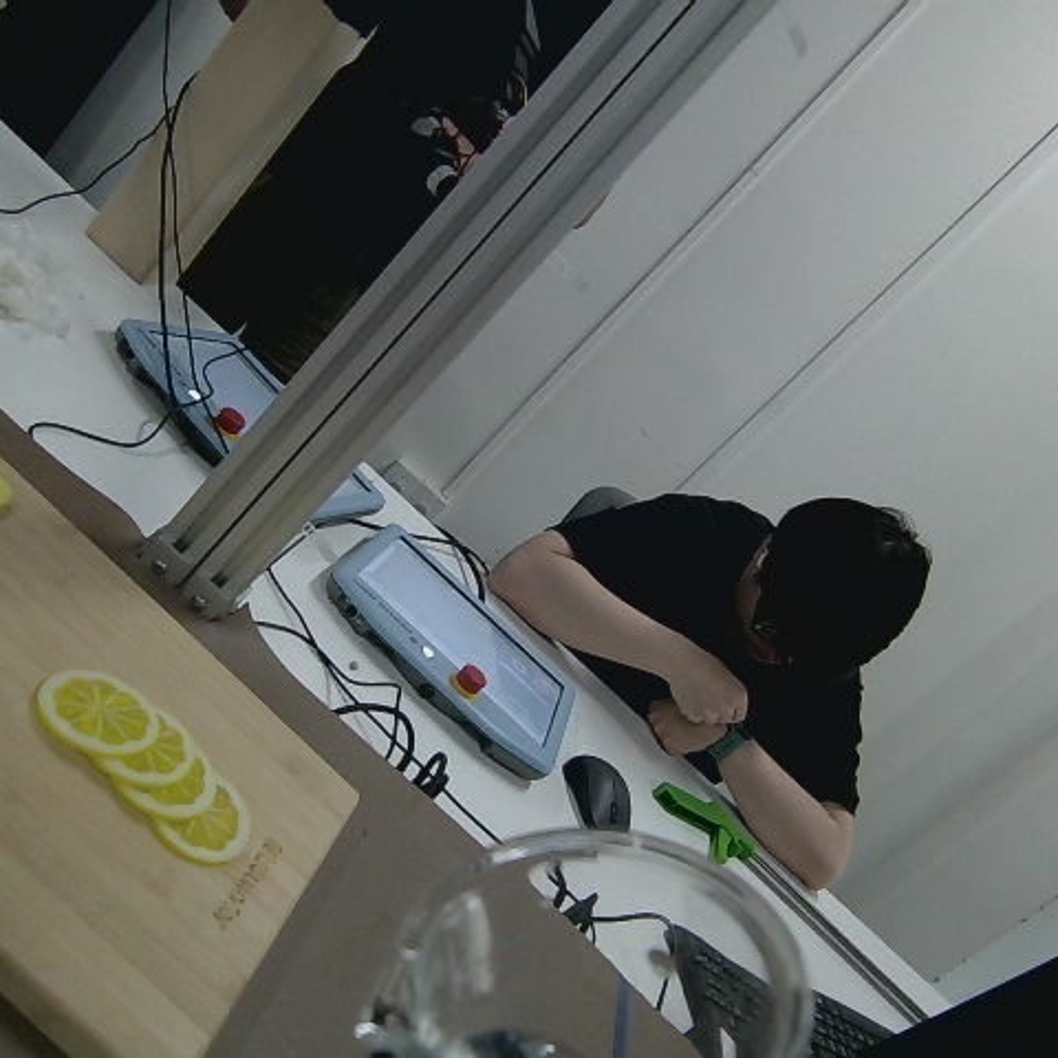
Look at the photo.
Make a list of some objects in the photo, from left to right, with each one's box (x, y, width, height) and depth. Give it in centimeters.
1. lemon slice: [37, 670, 124, 86]; 48.8 cm
2. wooden board: [88, 0, 271, 282]; 115.9 cm
3. lemon slice: [93, 710, 103, 77]; 50.0 cm
4. lemon slice: [112, 752, 106, 68]; 49.5 cm
5. lemon slice: [152, 780, 97, 84]; 49.5 cm
6. teach pendant tablet: [326, 525, 247, 253]; 105.5 cm
7. black computer mouse: [562, 754, 68, 77]; 106.7 cm
8. green clamp: [652, 782, 104, 82]; 124.9 cm

